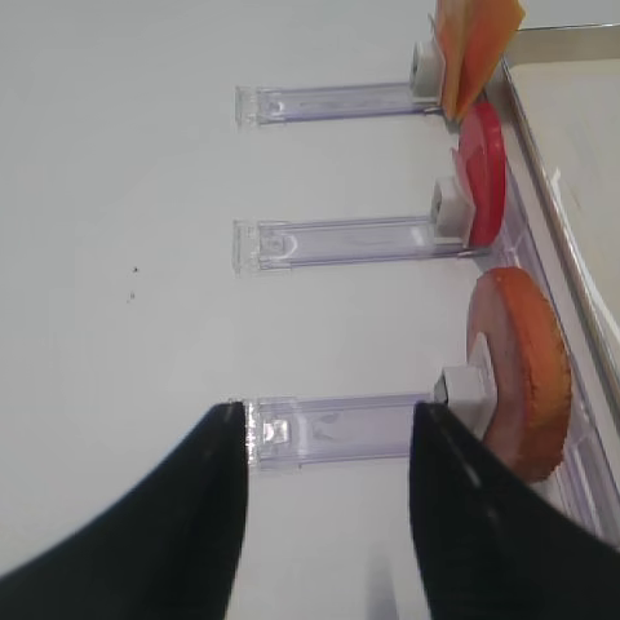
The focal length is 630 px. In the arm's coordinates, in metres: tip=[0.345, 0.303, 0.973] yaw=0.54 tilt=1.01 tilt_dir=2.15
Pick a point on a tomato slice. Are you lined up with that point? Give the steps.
Tomato slice: pixel (479, 155)
Where the gripper would land if lowered vertically: (354, 613)
Offset right in the image: about 0.079 m
Offset up in the image: about 0.210 m
Image right, in the arm's axes = (cos(yaw), sin(yaw)) = (cos(0.54), sin(0.54)) = (0.858, 0.514)
Image up, in the arm's axes = (-sin(yaw), cos(yaw)) = (-0.514, 0.858)
Move = offset right * image right + offset up * image up = 0.079 * (0.858, 0.514) + 0.210 * (-0.514, 0.858) = (-0.040, 0.221) m
Goal = tip + move = (0.345, 0.303) + (-0.040, 0.221) = (0.305, 0.524) m
Length of the move = sqrt((-0.040)^2 + 0.221^2) = 0.225 m
Lined up (within 0.02 m)? 0.225 >= 0.02, so no
